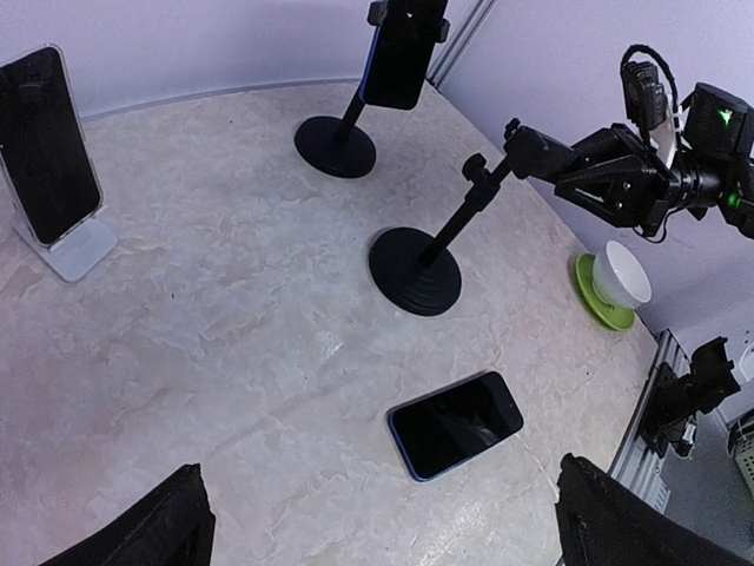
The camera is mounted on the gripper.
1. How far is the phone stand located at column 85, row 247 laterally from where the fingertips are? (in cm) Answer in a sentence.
The side-to-side move that centers the gripper on the phone stand located at column 85, row 247 is 26.1 centimeters left.
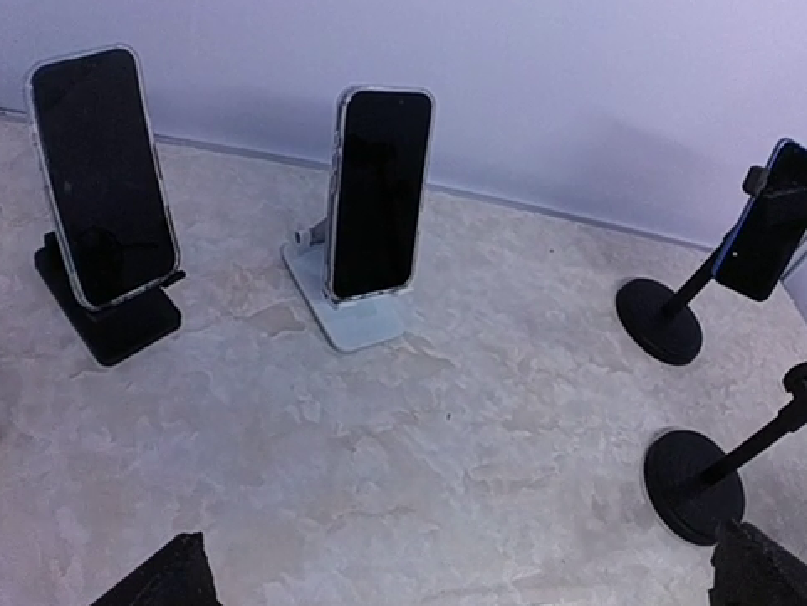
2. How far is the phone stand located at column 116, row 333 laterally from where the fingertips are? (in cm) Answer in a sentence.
The side-to-side move that centers the gripper on the phone stand located at column 116, row 333 is 22.8 centimeters left.
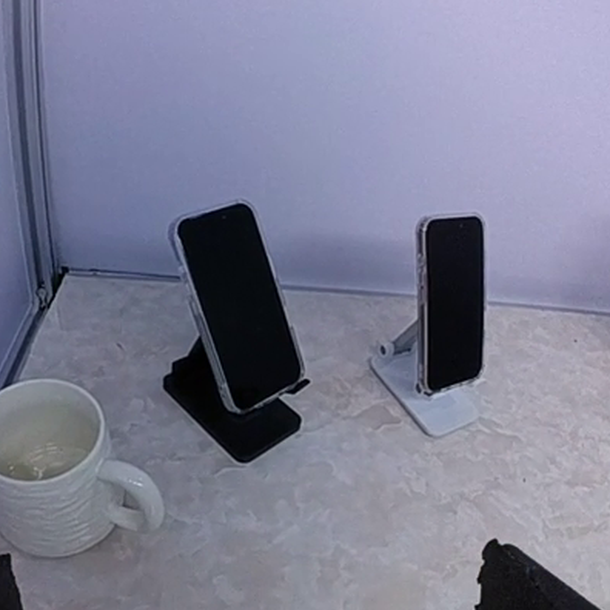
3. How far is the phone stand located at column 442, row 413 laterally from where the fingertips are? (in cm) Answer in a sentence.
The side-to-side move that centers the gripper on the phone stand located at column 442, row 413 is 18.3 centimeters right.
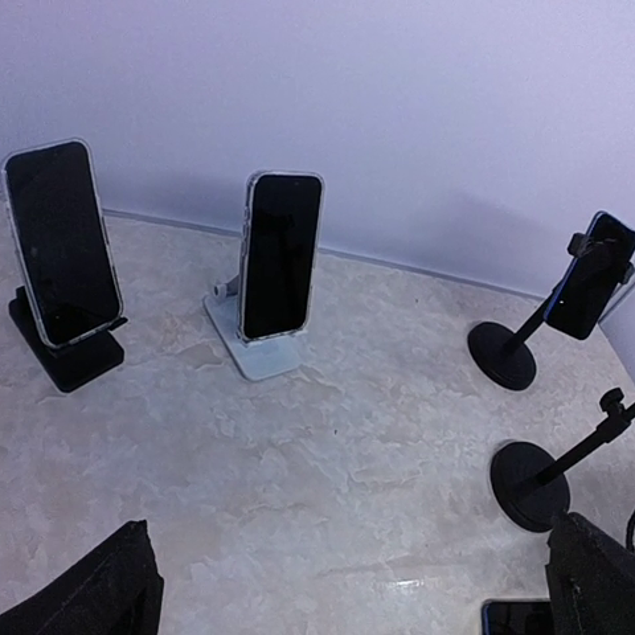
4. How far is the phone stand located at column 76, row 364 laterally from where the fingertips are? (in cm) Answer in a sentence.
The side-to-side move that centers the gripper on the phone stand located at column 76, row 364 is 23.1 centimeters left.
